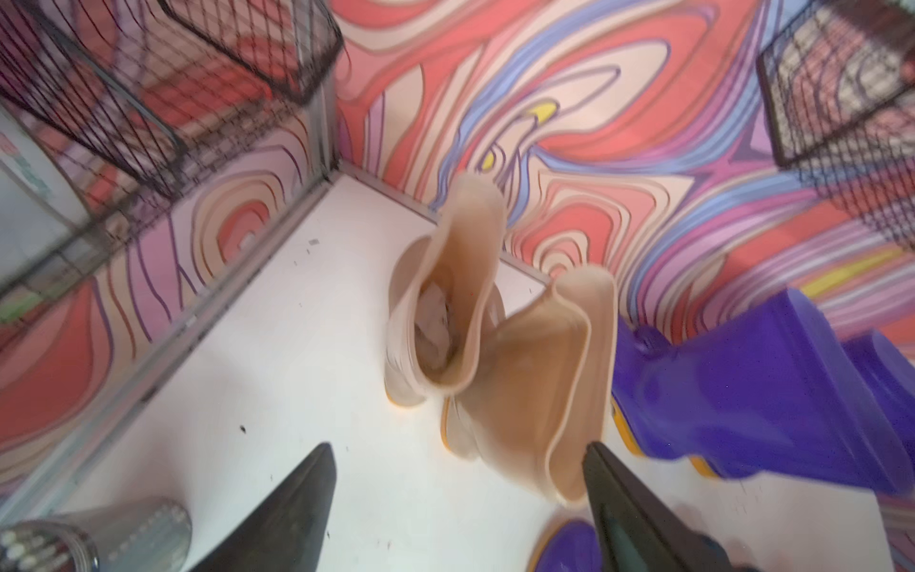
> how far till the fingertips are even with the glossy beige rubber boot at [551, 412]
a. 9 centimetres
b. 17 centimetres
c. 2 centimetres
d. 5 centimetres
a
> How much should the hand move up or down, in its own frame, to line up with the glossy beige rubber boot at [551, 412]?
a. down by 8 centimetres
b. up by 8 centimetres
a
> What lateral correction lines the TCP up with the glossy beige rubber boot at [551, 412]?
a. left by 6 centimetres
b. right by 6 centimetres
b
